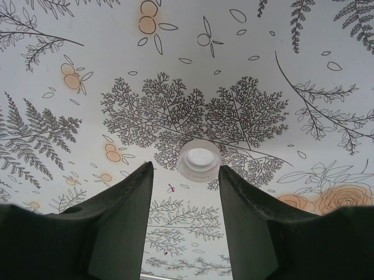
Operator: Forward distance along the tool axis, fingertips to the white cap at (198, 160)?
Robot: 1.0 centimeters
